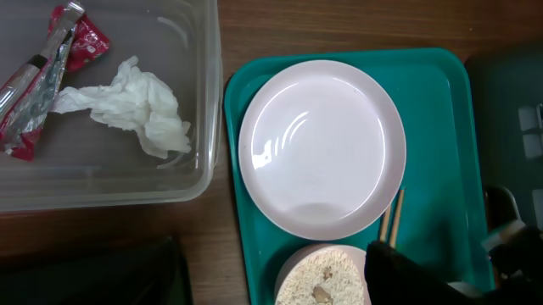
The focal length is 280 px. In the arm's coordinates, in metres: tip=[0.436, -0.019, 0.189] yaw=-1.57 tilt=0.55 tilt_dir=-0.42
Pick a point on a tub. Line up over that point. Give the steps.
Tub: pixel (206, 101)
Spot straight below the gripper: (226, 193)
Offset right in the picture ~ -0.022 m
Offset up in the picture ~ 0.071 m
Picture right, in the arm's axes = (cos(yaw), sin(yaw)) = (cos(-1.57), sin(-1.57)) = (0.001, -1.000)
Picture up, in the arm's axes = (-sin(yaw), cos(yaw)) = (1.000, 0.001)
Move = offset right * picture right + offset up * picture up = -0.022 * (0.001, -1.000) + 0.071 * (1.000, 0.001) = (0.071, 0.022) m
Goal = tip + move = (0.436, -0.019) + (0.071, 0.022) = (0.507, 0.003) m
Distance to move = sqrt(0.071**2 + 0.022**2) = 0.074 m
Lined up already (within 0.02 m)? 0.074 >= 0.02, so no
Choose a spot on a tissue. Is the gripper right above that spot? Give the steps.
Tissue: pixel (141, 106)
Spot straight below the gripper: (226, 193)
Offset right in the picture ~ -0.074 m
Offset up in the picture ~ 0.077 m
Picture right, in the arm's axes = (cos(yaw), sin(yaw)) = (cos(-1.57), sin(-1.57)) = (0.001, -1.000)
Picture up, in the arm's axes = (-sin(yaw), cos(yaw)) = (1.000, 0.001)
Move = offset right * picture right + offset up * picture up = -0.074 * (0.001, -1.000) + 0.077 * (1.000, 0.001) = (0.077, 0.074) m
Goal = tip + move = (0.436, -0.019) + (0.077, 0.074) = (0.513, 0.055) m
Distance to move = sqrt(0.077**2 + 0.074**2) = 0.107 m
Lined up (within 0.02 m)? 0.107 >= 0.02, so no
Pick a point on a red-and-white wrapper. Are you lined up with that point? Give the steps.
Red-and-white wrapper: pixel (51, 68)
Spot straight below the gripper: (226, 193)
Offset right in the picture ~ -0.139 m
Offset up in the picture ~ 0.103 m
Picture right, in the arm's axes = (cos(yaw), sin(yaw)) = (cos(-1.57), sin(-1.57)) = (0.001, -1.000)
Picture up, in the arm's axes = (-sin(yaw), cos(yaw)) = (1.000, 0.001)
Move = offset right * picture right + offset up * picture up = -0.139 * (0.001, -1.000) + 0.103 * (1.000, 0.001) = (0.103, 0.139) m
Goal = tip + move = (0.436, -0.019) + (0.103, 0.139) = (0.539, 0.120) m
Distance to move = sqrt(0.103**2 + 0.139**2) = 0.173 m
Lined up (within 0.02 m)? 0.173 >= 0.02, so no
